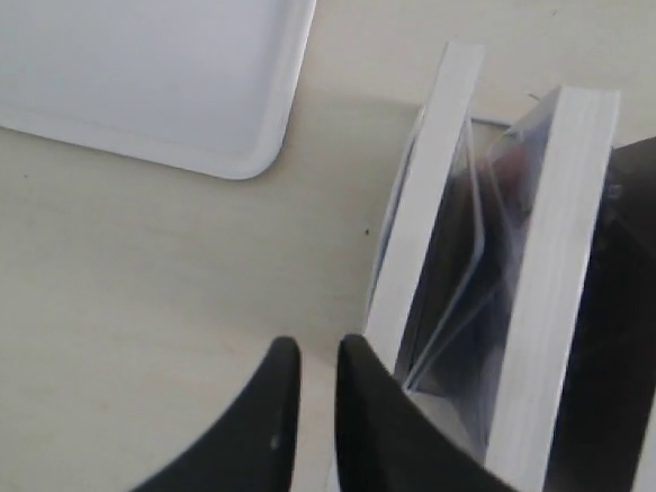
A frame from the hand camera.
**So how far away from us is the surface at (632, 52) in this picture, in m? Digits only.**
0.368

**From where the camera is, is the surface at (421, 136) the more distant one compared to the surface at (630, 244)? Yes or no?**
No.

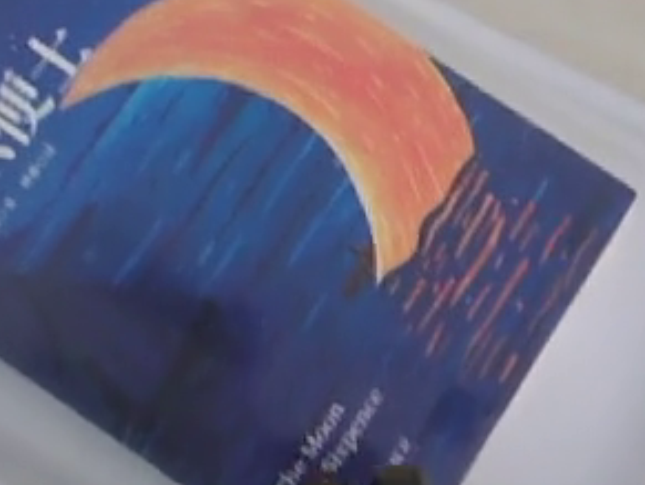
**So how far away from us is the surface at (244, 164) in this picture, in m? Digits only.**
0.316

